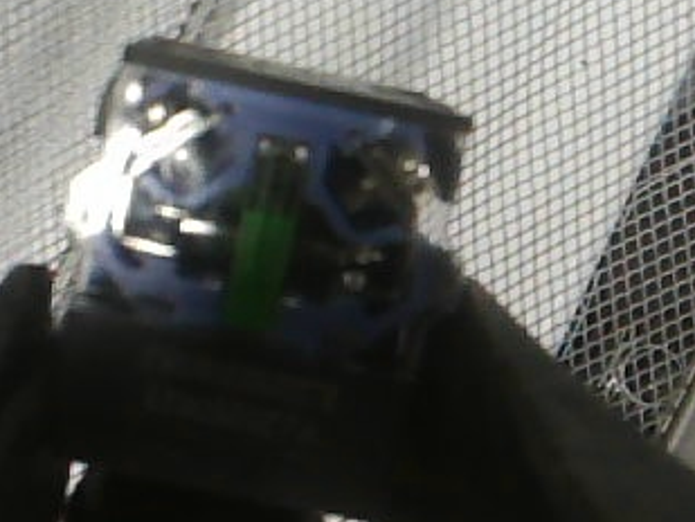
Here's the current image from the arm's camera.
Which has the lower depth value, the surface at [606, 473] or the surface at [111, 388]?
A: the surface at [606, 473]
B: the surface at [111, 388]
A
How much distance separates the camera from the surface at [316, 25]?
A: 14.4 cm
B: 31.2 cm
B
Please tell me the depth of the surface at [394, 291] as seen from the camera.
A: 21.1 cm
B: 10.8 cm
C: 41.2 cm
B
